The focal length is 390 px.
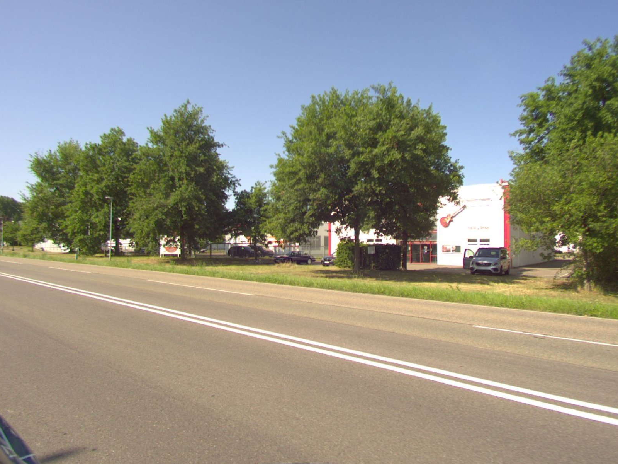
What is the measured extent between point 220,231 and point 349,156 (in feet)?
79.0

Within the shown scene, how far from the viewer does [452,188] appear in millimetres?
20388

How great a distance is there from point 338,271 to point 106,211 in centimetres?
2725

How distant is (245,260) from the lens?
138ft

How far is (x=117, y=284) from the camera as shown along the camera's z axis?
46.2 ft

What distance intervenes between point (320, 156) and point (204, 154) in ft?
66.5

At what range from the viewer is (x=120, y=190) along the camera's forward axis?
43624mm

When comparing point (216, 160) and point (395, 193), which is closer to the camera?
point (395, 193)

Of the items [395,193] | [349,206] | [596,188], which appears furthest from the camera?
[349,206]

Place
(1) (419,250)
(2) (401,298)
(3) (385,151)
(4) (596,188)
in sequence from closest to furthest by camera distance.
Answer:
(2) (401,298) < (4) (596,188) < (3) (385,151) < (1) (419,250)

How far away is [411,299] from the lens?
1103cm

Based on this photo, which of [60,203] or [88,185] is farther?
[60,203]

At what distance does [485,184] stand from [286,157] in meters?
24.5

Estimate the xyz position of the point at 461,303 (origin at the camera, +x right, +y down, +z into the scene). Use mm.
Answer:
(4033, 1826, 10261)

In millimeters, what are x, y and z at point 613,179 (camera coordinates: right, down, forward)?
(11330, -1882, 14535)

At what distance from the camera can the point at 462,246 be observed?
124ft

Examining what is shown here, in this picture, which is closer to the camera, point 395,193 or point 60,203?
point 395,193

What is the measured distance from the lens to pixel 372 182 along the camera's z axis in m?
18.2

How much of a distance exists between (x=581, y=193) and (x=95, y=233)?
48306 millimetres

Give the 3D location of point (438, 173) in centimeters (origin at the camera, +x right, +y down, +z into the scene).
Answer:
(633, -278, 1902)

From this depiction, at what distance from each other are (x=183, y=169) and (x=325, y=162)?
57.3 ft

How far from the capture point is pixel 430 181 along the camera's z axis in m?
19.0

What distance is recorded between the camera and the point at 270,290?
40.7ft
